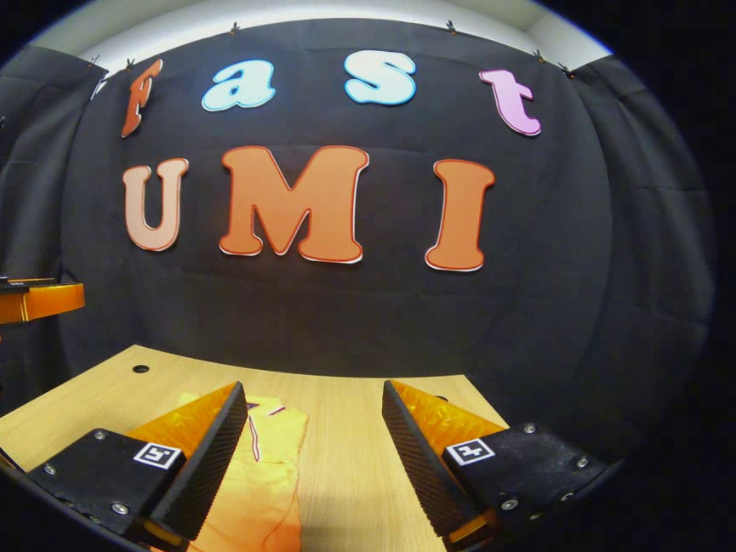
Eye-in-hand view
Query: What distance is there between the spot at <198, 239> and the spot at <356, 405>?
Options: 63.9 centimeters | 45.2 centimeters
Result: 63.9 centimeters
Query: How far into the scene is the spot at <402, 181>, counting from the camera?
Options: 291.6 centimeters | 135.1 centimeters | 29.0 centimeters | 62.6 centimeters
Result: 62.6 centimeters
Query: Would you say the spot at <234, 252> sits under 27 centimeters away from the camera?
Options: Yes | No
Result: No
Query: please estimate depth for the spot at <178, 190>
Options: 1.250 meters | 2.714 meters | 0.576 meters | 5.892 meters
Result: 0.576 meters
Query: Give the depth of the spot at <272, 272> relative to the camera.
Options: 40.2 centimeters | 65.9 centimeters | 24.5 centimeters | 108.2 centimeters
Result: 65.9 centimeters
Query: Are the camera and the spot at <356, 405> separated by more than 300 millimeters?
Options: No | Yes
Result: Yes
